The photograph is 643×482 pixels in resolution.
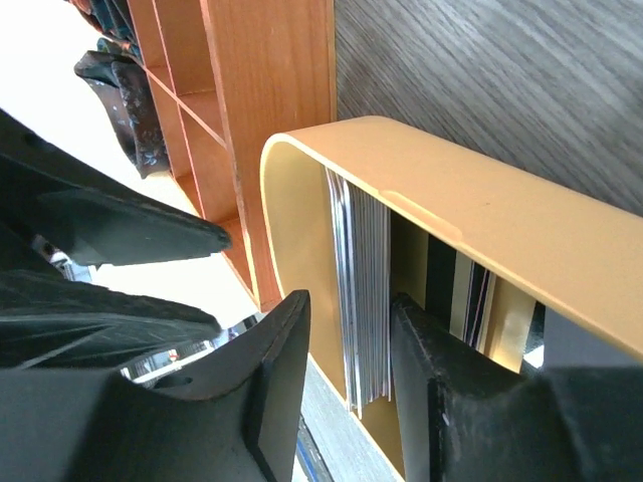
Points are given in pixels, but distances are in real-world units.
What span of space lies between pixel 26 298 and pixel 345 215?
102 millimetres

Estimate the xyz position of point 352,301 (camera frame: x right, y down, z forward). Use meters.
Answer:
(0.010, 0.020, 0.141)

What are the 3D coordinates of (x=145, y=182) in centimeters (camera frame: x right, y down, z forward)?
(-15.6, -5.2, 40.1)

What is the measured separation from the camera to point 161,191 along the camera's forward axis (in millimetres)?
400

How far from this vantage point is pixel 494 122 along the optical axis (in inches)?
4.51

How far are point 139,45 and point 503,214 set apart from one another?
287 mm

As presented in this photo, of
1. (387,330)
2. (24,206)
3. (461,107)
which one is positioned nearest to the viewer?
(461,107)

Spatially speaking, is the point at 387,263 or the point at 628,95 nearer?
the point at 628,95

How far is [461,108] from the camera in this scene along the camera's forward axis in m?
0.124

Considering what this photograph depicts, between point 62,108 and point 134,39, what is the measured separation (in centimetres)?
38.0

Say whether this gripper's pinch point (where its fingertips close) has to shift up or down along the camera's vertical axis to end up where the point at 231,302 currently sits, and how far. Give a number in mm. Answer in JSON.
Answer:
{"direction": "down", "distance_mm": 33}

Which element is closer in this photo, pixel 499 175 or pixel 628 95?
pixel 628 95

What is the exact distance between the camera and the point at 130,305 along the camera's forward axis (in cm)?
15.7

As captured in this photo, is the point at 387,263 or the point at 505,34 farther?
the point at 387,263

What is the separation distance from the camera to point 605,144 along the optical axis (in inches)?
3.52

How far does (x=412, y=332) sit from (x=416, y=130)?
0.066m

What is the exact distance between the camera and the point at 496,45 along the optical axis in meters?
0.107

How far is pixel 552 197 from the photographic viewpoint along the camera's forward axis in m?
0.092

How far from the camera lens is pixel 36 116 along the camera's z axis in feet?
1.994

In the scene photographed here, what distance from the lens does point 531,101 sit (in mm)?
103

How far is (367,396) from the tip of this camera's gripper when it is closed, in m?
0.039

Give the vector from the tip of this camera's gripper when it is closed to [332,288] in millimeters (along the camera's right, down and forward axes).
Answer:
(-4, 1, 44)

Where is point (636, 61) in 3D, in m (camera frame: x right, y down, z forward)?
(0.061, -0.035, 0.079)

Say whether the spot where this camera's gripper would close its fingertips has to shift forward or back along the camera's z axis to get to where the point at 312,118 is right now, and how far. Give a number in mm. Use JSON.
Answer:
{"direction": "forward", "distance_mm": 37}

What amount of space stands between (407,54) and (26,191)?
14.8 centimetres

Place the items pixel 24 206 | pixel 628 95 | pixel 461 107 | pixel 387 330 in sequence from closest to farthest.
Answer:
pixel 628 95 < pixel 461 107 < pixel 387 330 < pixel 24 206

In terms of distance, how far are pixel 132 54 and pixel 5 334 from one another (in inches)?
9.63
